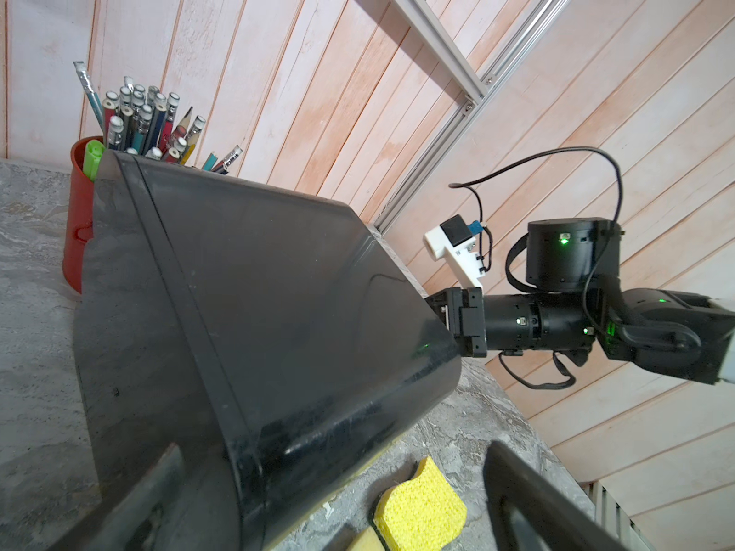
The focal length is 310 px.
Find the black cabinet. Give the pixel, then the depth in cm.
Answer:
(280, 309), 14.1 cm

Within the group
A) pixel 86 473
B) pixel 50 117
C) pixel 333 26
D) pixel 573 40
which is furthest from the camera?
pixel 573 40

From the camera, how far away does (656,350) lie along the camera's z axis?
0.28 m

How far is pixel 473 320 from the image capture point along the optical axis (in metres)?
0.30

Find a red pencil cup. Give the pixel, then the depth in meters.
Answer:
(78, 214), 0.216 meters

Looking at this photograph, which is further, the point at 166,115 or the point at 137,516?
the point at 166,115

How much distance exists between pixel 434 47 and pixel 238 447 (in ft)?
2.08

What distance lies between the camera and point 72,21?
0.934 ft

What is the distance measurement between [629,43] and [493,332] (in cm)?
65.0

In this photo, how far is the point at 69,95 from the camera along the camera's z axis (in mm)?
315

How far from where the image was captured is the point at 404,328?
203 mm

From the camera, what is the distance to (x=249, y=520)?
0.09 metres

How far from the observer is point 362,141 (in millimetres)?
656

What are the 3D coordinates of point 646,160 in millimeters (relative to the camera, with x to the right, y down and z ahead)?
(494, -193, 622)

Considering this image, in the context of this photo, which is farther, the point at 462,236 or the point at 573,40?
the point at 573,40

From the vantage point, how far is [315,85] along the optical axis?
50.6 cm

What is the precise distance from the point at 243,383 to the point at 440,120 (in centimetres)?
79.1

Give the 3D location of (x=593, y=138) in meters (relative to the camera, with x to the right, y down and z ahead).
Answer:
(0.431, -0.248, 0.661)

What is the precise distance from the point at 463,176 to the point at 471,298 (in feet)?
1.85
